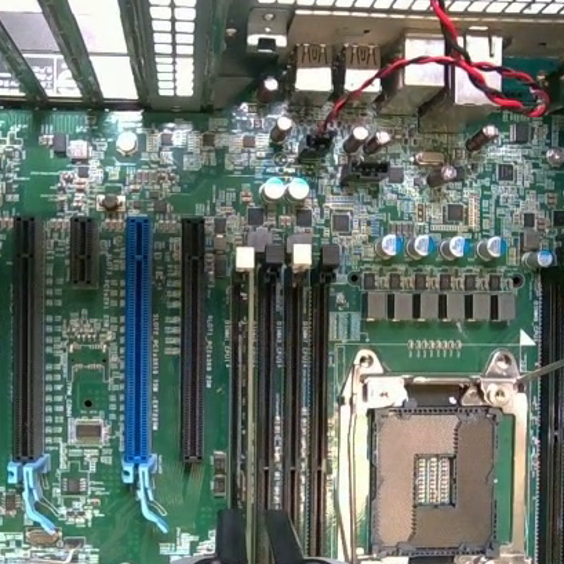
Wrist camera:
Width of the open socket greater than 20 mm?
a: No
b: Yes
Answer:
b: Yes
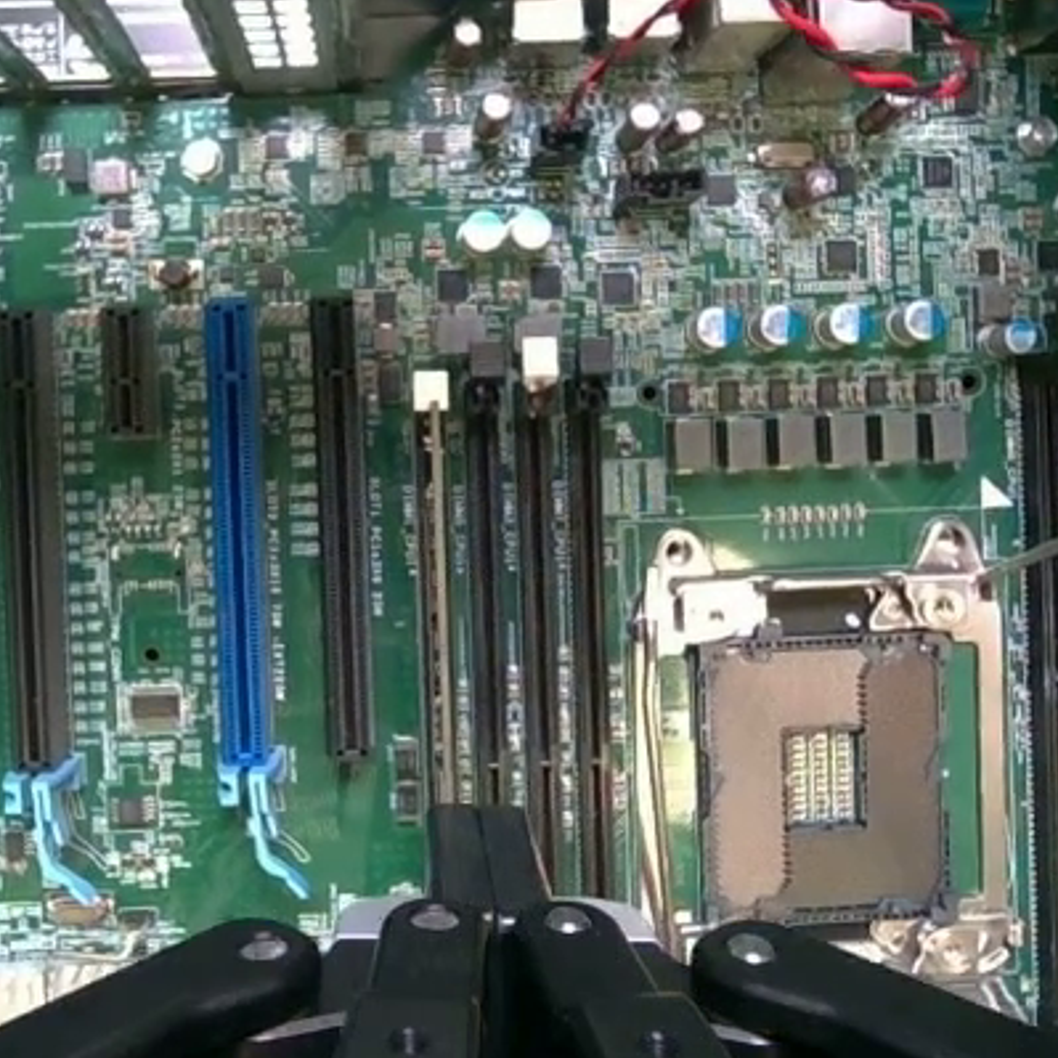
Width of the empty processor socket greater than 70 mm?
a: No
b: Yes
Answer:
a: No
